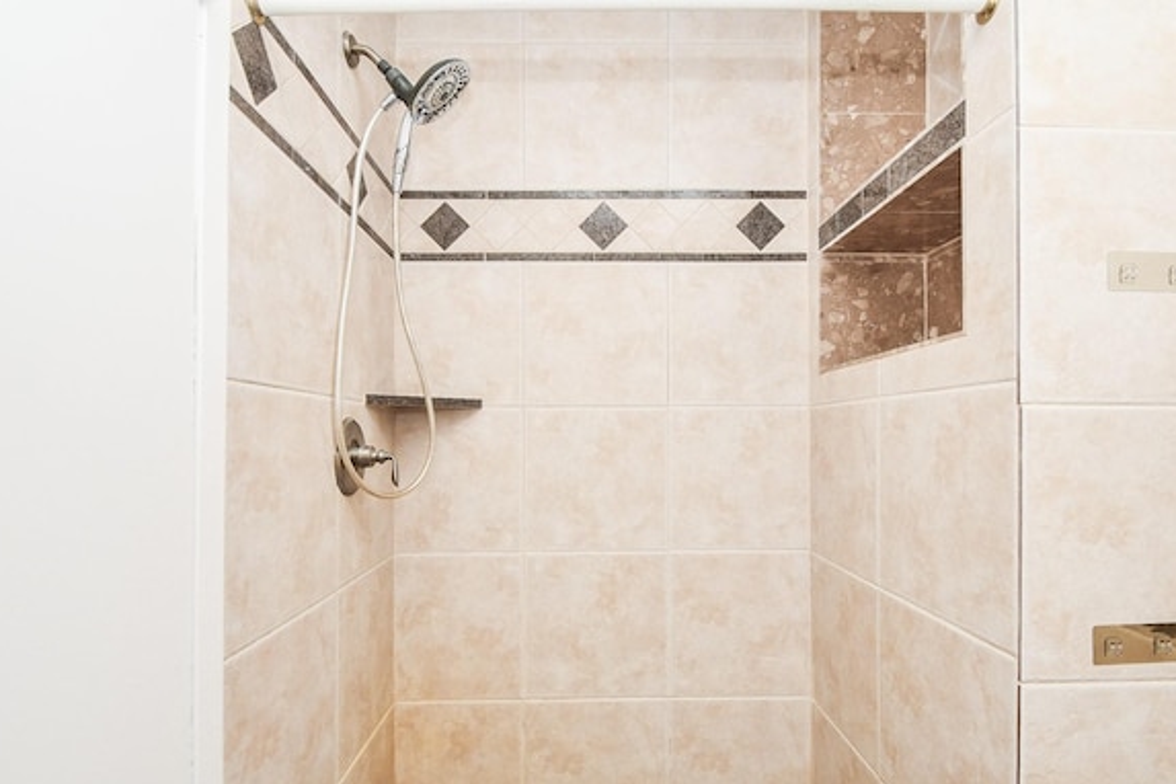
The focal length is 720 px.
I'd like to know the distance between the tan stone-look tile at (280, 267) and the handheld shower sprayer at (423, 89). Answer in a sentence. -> My estimate is 0.42 m.
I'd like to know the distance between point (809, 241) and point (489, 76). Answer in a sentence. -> My estimate is 0.68 m.
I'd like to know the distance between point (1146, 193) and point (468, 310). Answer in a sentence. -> My estimate is 1.02 m.
